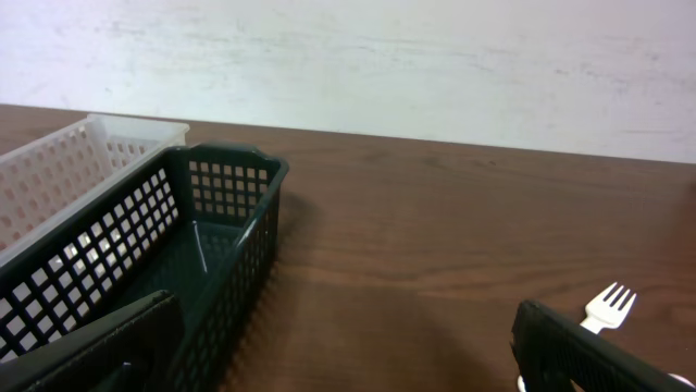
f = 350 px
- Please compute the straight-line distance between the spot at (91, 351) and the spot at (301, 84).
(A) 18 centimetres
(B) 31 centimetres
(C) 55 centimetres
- C
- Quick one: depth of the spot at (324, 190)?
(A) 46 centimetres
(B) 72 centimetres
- A
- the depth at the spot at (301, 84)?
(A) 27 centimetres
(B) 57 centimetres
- B
